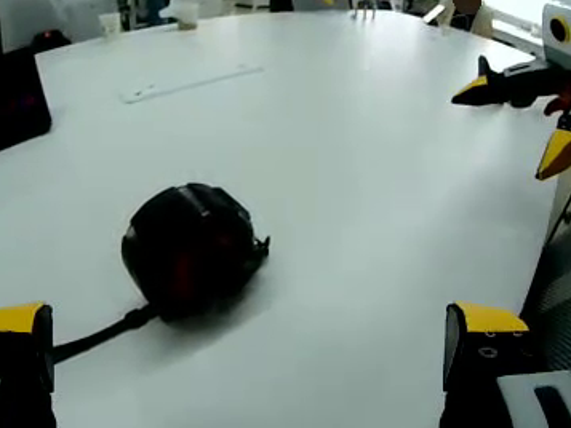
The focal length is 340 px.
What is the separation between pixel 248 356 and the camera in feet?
0.722

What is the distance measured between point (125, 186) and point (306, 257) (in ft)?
0.681

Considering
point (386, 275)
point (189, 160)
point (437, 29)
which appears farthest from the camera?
point (437, 29)

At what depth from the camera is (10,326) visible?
7.4 centimetres

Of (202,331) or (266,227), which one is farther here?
(266,227)

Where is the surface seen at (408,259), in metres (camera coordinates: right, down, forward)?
(0.112, 0.045, 0.295)

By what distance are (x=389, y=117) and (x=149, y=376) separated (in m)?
0.495

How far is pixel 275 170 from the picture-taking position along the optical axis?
38.6 centimetres

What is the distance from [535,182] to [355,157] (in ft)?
0.935

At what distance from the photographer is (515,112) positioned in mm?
617

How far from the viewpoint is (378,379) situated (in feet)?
0.692

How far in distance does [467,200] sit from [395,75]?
454 millimetres

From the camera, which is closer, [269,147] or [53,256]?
[53,256]

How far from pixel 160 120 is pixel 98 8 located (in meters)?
0.886

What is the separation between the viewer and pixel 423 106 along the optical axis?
57.5cm

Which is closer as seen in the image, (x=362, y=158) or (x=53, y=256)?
(x=53, y=256)

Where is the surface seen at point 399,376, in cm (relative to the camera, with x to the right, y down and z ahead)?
(8.1, 11.8, 21.2)

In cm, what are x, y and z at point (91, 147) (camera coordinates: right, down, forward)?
(-25.5, -8.0, 38.8)

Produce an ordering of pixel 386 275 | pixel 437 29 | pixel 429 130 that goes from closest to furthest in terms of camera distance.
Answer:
1. pixel 386 275
2. pixel 429 130
3. pixel 437 29

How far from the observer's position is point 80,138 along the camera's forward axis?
40.6 centimetres

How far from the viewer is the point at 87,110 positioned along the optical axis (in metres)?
0.471

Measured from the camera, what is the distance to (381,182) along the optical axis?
1.250ft

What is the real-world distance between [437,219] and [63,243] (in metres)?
0.373
